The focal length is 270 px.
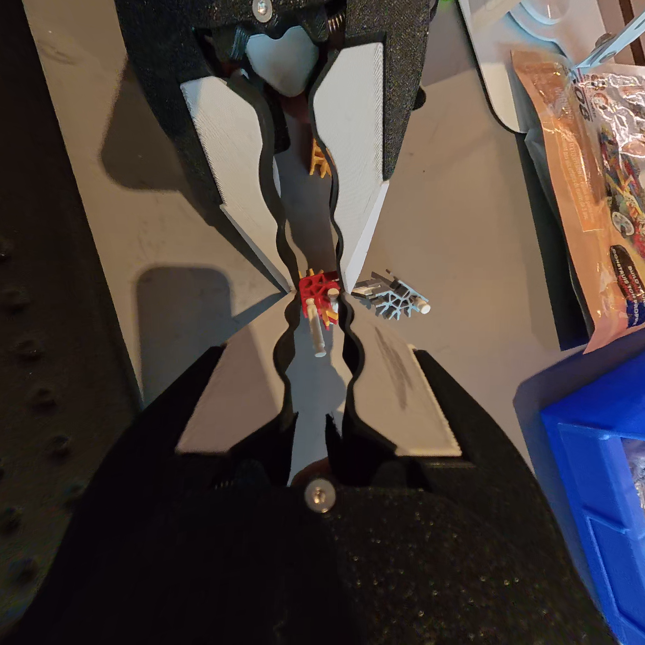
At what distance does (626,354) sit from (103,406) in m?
0.396

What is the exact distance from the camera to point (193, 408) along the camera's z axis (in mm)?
72

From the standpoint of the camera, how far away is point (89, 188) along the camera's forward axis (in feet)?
0.469

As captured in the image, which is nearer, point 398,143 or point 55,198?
point 398,143

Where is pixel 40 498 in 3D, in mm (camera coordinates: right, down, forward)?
(-118, 73, 113)

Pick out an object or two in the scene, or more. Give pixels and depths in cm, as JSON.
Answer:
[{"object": "orange printed bag", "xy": [593, 174], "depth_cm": 22.1}]

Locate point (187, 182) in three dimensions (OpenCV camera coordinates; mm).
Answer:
(-78, -81, 156)

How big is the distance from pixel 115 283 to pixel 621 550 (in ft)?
1.114

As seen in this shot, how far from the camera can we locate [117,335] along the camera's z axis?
0.453ft

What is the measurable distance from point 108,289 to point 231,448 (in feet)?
0.420

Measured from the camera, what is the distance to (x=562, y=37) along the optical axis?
0.238 metres

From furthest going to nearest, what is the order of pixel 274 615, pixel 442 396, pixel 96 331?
1. pixel 96 331
2. pixel 442 396
3. pixel 274 615

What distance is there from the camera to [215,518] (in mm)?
48

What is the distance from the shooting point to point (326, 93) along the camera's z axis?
0.093 m

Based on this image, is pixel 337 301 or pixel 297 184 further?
pixel 297 184

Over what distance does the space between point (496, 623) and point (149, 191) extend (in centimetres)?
20.1

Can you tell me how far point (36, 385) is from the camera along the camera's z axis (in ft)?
0.378

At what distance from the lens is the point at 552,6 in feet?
0.751
